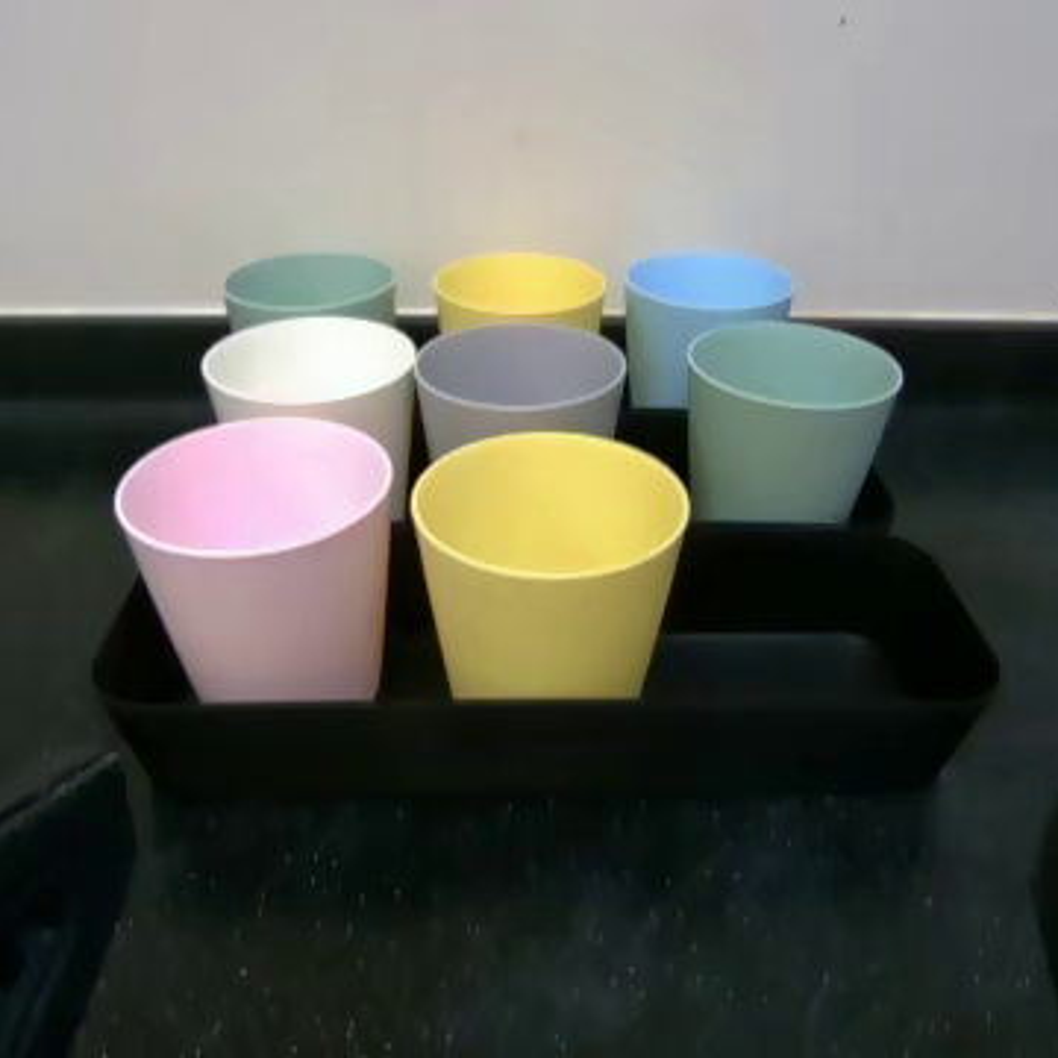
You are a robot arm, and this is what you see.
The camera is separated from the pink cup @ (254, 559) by 23.6 cm.
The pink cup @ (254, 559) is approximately 6.5 cm in width.
